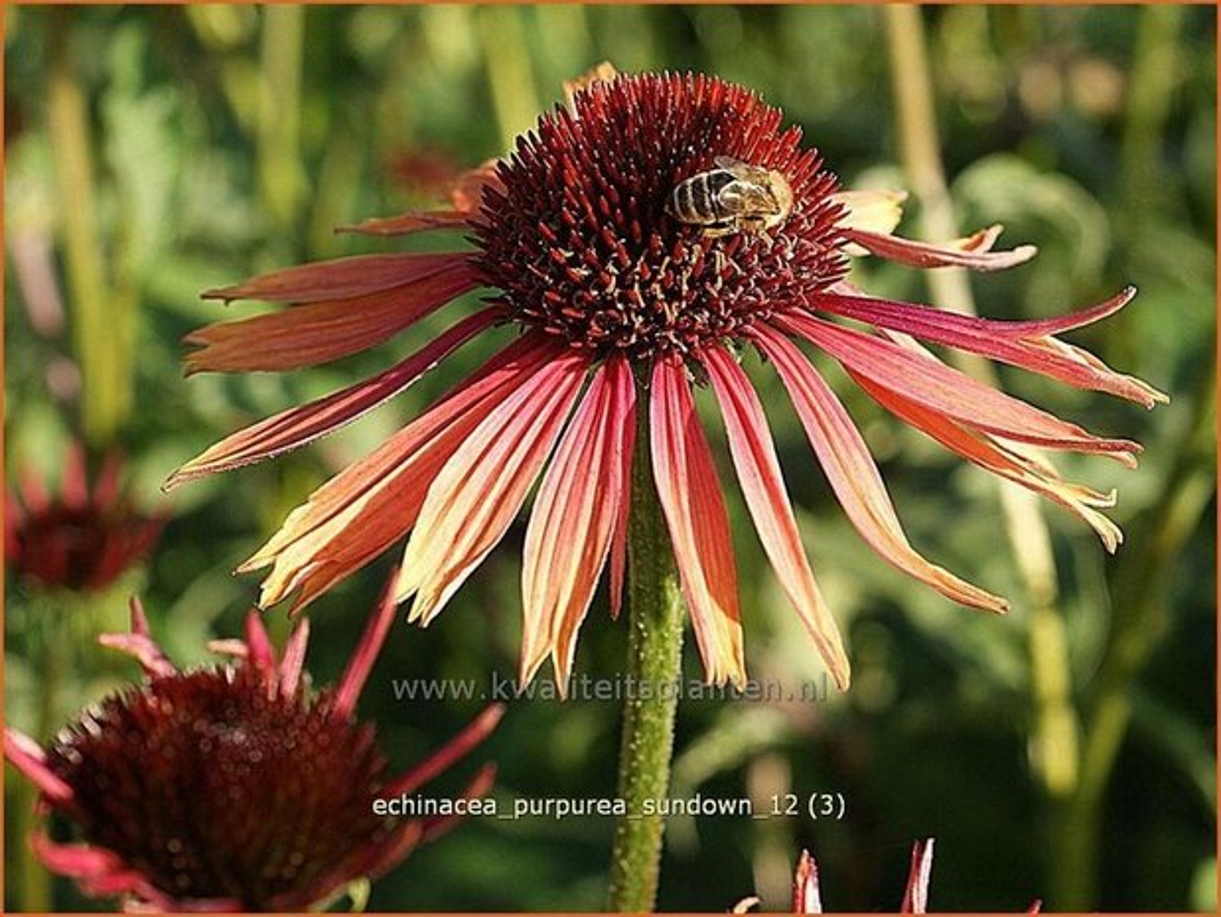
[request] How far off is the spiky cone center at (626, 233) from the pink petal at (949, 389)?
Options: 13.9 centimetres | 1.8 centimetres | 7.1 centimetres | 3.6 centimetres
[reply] 3.6 centimetres
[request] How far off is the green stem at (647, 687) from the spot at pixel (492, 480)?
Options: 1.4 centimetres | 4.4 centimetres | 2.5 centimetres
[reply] 2.5 centimetres
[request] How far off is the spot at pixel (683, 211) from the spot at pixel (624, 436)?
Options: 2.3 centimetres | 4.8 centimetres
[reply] 2.3 centimetres
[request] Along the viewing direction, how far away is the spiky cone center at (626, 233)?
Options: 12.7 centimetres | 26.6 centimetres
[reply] 26.6 centimetres
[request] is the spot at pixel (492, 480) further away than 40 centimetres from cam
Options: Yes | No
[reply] No
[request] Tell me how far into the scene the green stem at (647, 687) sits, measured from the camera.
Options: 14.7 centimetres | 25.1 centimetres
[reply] 25.1 centimetres
